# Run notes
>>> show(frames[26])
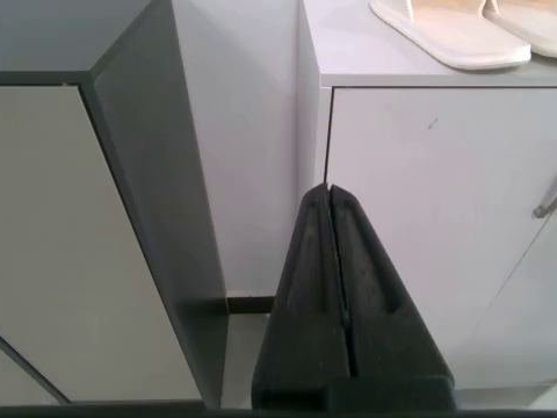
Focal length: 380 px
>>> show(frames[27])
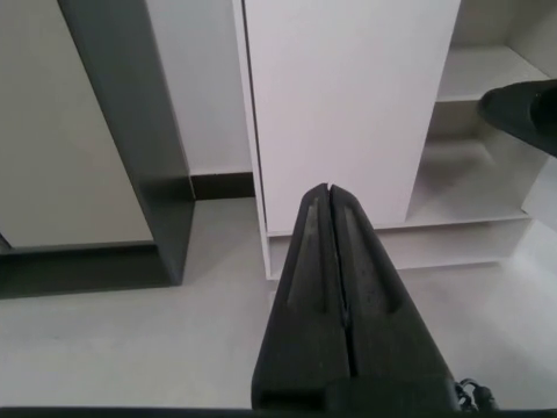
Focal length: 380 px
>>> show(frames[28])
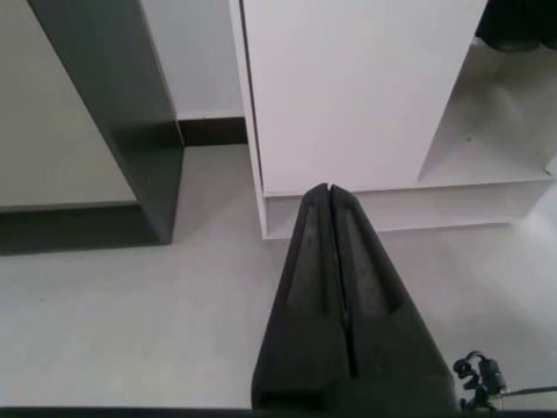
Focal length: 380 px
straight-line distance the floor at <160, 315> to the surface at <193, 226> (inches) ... 6
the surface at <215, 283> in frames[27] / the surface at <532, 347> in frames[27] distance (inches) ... 22
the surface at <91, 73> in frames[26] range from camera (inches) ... 13
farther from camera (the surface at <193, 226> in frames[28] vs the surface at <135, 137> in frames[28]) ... surface at <193, 226> in frames[28]
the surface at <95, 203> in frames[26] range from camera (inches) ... 16
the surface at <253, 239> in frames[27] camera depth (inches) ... 31
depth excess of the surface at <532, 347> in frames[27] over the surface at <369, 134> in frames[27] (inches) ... 4
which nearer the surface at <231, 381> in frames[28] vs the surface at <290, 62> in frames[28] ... surface at <290, 62> in frames[28]
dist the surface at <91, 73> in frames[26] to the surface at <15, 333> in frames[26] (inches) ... 17
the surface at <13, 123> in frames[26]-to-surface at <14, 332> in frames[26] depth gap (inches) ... 8
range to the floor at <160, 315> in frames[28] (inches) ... 23
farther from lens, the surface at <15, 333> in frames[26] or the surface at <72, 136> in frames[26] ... surface at <15, 333> in frames[26]
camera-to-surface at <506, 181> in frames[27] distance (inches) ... 26
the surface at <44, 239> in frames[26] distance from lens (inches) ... 17
